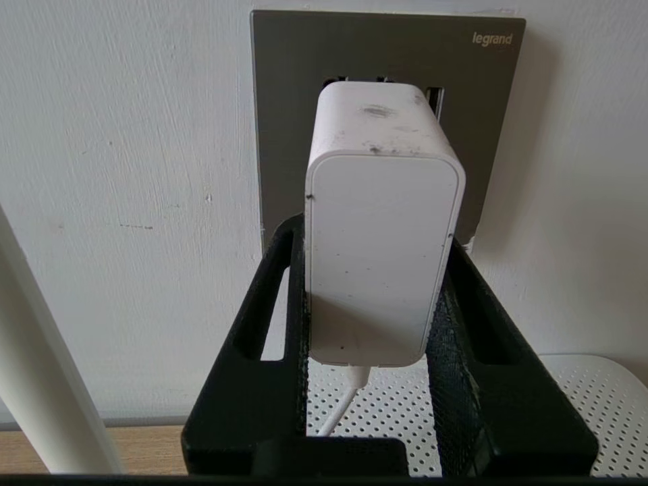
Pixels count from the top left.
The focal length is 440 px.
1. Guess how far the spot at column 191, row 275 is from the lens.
The depth is 19.4 centimeters.
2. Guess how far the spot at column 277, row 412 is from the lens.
The depth is 7.0 centimeters.
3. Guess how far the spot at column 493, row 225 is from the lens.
The depth is 19.0 centimeters.
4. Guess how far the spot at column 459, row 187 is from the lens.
The depth is 8.2 centimeters.
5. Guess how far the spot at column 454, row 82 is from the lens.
The depth is 14.9 centimeters.
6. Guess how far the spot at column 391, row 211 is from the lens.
The depth is 8.5 centimeters.
